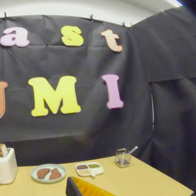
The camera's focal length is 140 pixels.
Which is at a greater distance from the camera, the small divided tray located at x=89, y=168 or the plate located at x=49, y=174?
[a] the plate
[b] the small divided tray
b
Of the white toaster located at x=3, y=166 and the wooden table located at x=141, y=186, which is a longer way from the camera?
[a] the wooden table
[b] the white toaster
a
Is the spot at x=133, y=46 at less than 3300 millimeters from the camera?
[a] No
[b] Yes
b
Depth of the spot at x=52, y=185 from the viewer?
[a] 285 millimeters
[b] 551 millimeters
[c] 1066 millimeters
b
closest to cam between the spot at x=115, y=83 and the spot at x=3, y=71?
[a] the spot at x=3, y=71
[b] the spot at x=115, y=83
a
